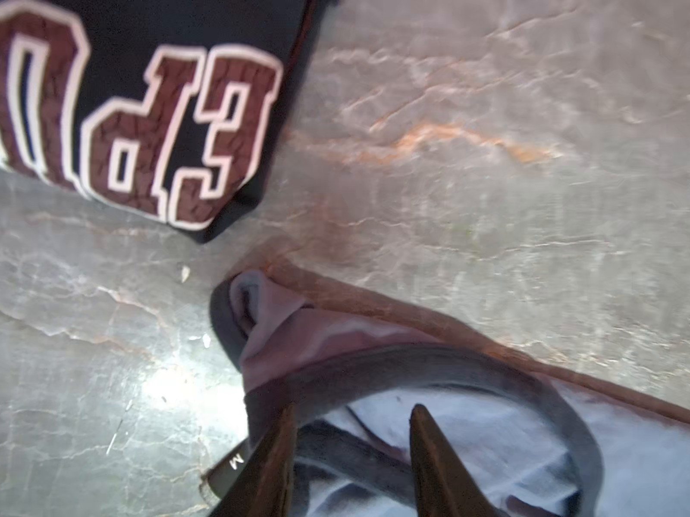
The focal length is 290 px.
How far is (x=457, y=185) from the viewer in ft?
0.463

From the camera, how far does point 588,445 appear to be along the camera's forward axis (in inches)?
6.14

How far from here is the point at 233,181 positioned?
98 mm

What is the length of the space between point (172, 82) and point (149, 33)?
0.047ft

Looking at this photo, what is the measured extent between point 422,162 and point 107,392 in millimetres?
168

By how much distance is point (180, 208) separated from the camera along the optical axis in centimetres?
9.7

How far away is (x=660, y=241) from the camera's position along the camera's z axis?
6.57 inches

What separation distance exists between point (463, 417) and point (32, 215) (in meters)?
0.200

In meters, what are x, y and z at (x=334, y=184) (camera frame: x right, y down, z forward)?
(-0.004, -0.031, 0.131)

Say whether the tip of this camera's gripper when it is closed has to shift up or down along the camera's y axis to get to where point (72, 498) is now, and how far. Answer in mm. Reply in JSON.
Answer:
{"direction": "down", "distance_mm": 47}

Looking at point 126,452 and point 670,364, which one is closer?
point 126,452

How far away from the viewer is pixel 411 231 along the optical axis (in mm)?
140

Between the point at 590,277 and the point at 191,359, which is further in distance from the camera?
the point at 590,277

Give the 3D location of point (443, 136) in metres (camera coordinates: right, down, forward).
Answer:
(0.047, -0.054, 0.137)

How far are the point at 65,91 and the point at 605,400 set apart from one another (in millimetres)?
271

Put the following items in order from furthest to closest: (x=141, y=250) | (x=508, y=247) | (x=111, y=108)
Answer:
1. (x=508, y=247)
2. (x=141, y=250)
3. (x=111, y=108)

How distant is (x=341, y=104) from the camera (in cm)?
12.7

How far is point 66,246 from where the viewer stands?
11.7cm

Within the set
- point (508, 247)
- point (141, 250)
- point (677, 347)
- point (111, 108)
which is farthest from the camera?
point (677, 347)

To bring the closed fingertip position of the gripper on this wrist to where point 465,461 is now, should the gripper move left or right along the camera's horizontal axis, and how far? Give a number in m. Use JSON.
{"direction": "right", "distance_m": 0.058}

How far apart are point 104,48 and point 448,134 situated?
130 millimetres

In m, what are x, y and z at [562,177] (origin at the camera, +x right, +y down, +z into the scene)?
(0.116, -0.040, 0.150)

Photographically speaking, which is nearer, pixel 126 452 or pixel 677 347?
pixel 126 452

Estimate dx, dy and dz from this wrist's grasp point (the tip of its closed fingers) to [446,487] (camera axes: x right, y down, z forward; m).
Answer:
(0.020, -0.004, -0.032)

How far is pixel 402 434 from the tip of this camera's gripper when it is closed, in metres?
0.054

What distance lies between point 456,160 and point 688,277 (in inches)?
6.77

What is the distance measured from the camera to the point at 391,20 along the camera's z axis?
0.126 metres
